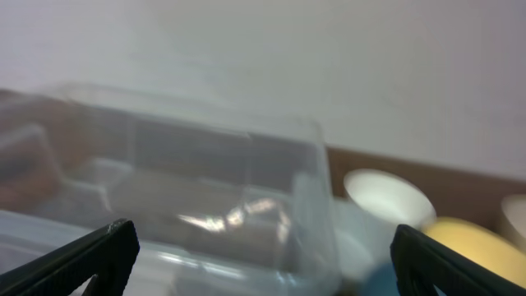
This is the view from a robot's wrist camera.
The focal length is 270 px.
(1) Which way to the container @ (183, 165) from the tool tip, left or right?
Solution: left
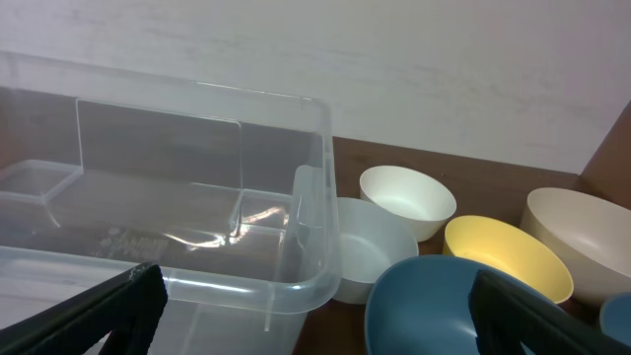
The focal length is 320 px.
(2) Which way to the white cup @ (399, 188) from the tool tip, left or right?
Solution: right
